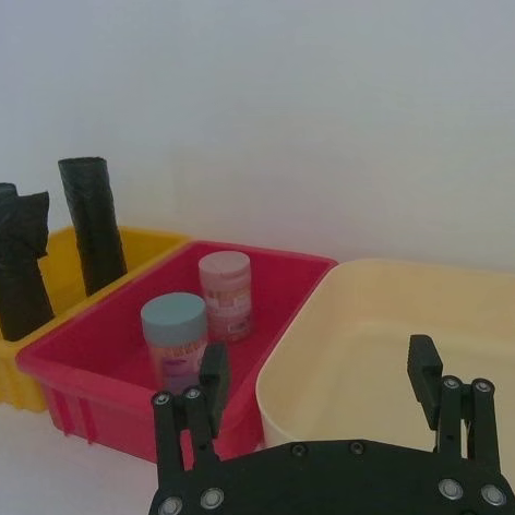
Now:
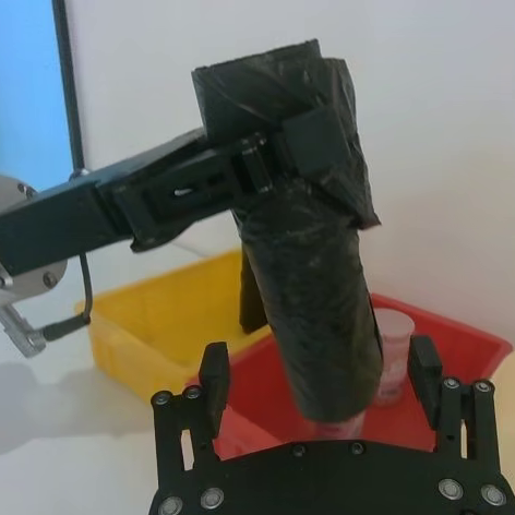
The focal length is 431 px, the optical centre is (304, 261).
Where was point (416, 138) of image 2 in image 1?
[227, 88]
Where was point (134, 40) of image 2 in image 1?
out of view
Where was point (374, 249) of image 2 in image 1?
[212, 202]
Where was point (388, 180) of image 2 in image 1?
[211, 133]
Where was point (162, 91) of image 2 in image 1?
out of view
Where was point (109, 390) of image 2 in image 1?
out of view
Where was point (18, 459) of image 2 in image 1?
out of view
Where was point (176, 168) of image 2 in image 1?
moved
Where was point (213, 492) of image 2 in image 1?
on the gripper
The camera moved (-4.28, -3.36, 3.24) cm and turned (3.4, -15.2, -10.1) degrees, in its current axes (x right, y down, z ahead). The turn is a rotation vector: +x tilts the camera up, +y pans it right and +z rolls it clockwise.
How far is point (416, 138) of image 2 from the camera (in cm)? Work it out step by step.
Match in image 1: (227, 88)
Lens distortion: small
With the camera's turn undone = (227, 88) rotated by (-3.4, 15.2, 10.1) degrees = (371, 117)
Disparity in x = 371 − 416 = -45 px
Pixels from centre = 371 − 304 = 67 px
Depth = (focal length × move right − pixels from centre × move ahead) ÷ disparity = (431 × (-4.28) − 67 × 3.24) ÷ (-45) = (-1844.68 − 217.08) ÷ (-45) = -2061.76 ÷ (-45) = 45.8 cm
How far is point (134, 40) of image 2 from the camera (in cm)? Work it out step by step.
Match in image 1: out of view, so can't triangulate
Depth by eye ≈ 67.6 cm
